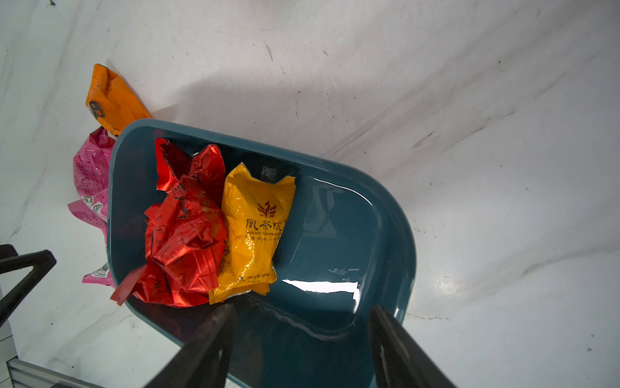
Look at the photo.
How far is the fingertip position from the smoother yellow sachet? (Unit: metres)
0.076 metres
